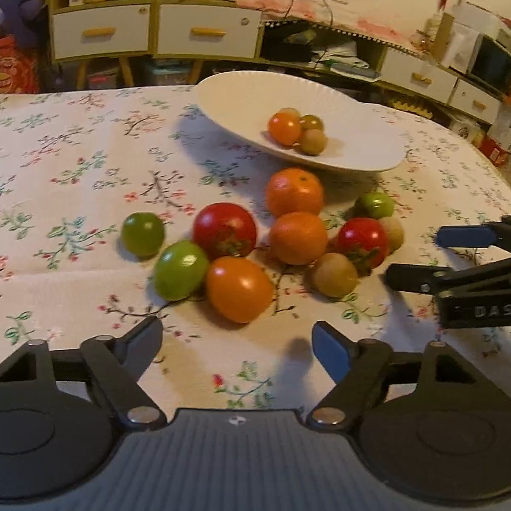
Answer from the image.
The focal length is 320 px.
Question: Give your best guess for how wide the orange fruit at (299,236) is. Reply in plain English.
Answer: I'd put it at 4 centimeters.

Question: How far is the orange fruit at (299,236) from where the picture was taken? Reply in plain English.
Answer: Roughly 18 centimeters.

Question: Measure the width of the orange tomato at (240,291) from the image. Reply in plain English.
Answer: Roughly 4 centimeters.

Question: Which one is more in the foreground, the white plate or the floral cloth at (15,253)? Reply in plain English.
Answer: The floral cloth, by the look of it.

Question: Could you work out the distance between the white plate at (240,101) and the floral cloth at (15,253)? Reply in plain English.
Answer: It's about 26 centimeters.

